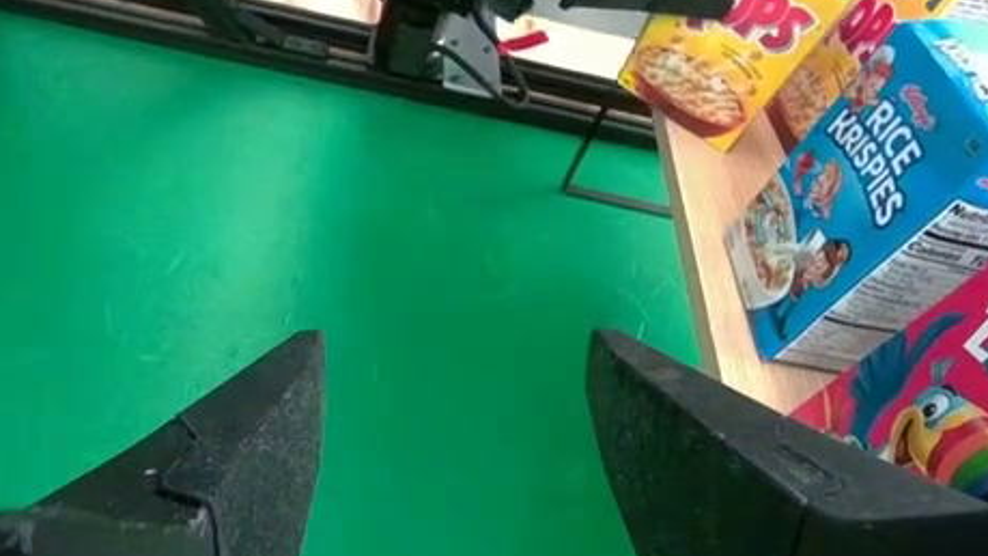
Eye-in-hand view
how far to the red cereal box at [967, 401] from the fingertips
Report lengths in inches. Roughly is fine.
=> Roughly 7 inches.
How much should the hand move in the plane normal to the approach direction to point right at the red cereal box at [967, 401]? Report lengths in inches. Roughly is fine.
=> 6 inches right, then 2 inches down.
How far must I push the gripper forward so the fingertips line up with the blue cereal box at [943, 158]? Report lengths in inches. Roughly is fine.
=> Roughly 5 inches.
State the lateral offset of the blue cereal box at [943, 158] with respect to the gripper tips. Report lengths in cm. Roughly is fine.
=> 16 centimeters right.
